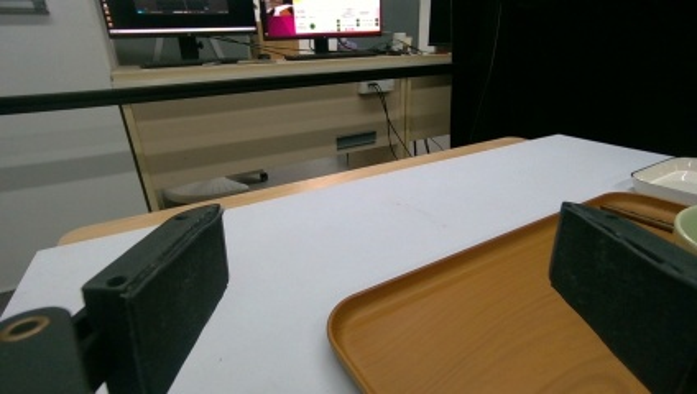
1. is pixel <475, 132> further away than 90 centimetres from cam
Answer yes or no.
yes
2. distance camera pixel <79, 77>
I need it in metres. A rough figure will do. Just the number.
1.07
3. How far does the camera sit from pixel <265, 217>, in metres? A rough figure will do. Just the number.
0.39
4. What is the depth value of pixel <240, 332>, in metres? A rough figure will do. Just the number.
0.23
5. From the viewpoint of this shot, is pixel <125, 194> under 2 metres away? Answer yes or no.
yes
